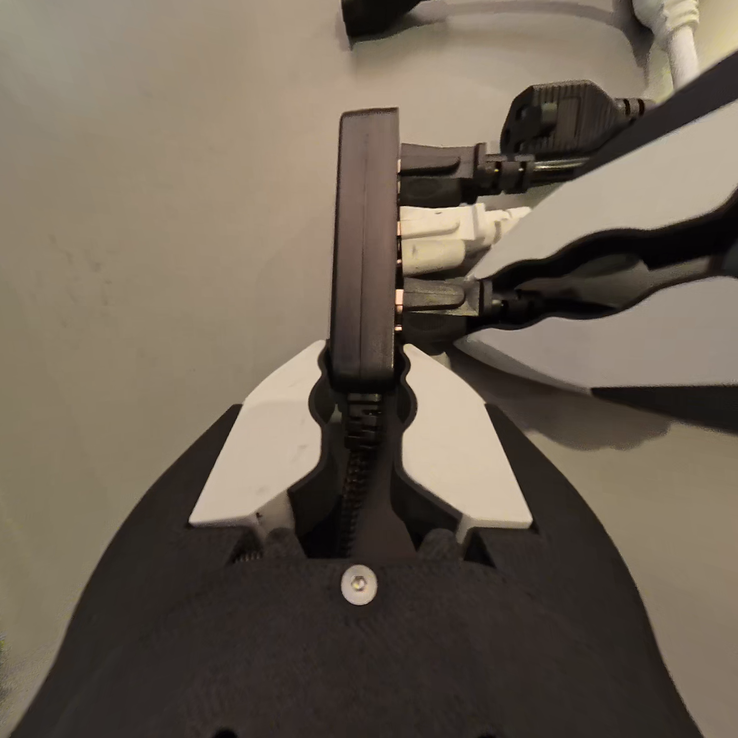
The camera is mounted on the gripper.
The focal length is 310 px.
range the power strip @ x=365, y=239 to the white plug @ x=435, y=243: 28 mm
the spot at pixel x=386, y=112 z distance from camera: 125 mm
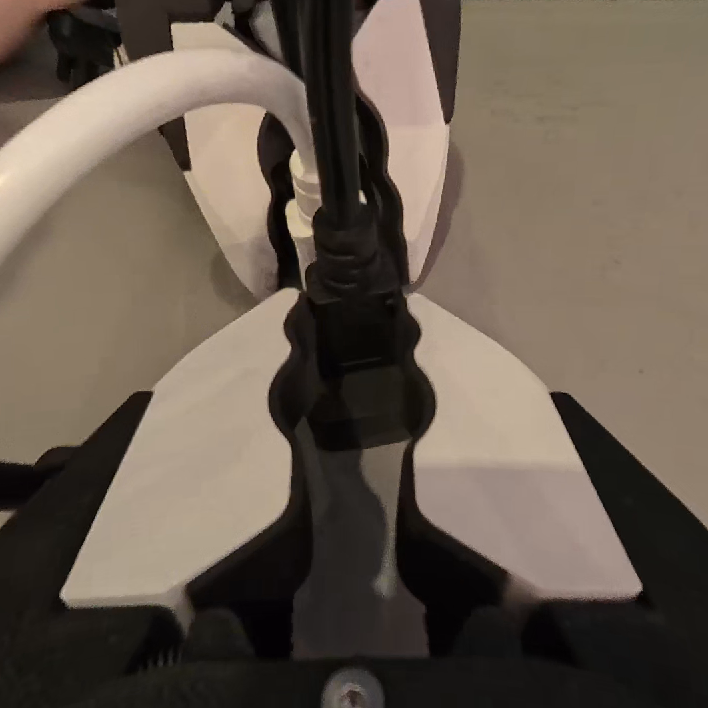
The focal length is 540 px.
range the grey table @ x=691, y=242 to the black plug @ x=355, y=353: 160 mm
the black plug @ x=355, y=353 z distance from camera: 130 mm
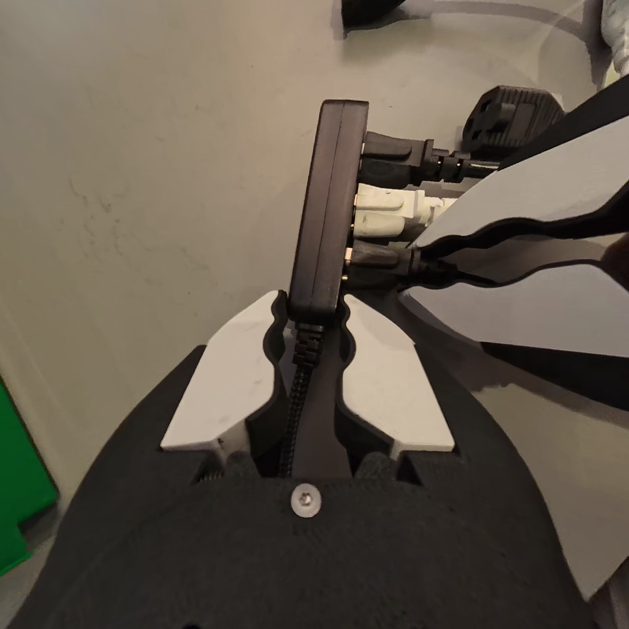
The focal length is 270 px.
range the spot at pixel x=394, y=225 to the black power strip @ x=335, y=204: 33 mm
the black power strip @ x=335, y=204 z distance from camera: 128 mm
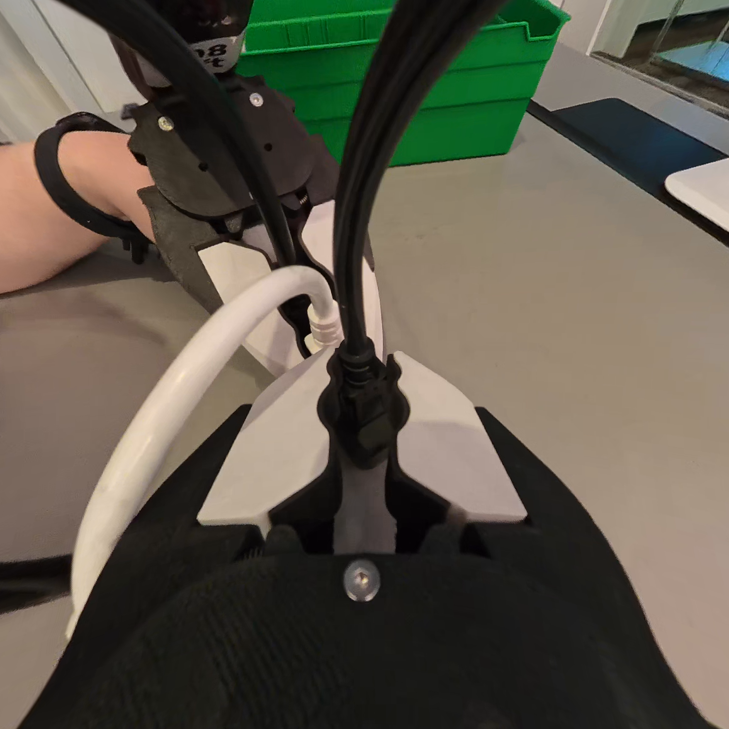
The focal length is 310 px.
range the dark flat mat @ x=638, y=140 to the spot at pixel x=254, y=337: 456 mm
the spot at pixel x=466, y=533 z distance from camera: 63 mm
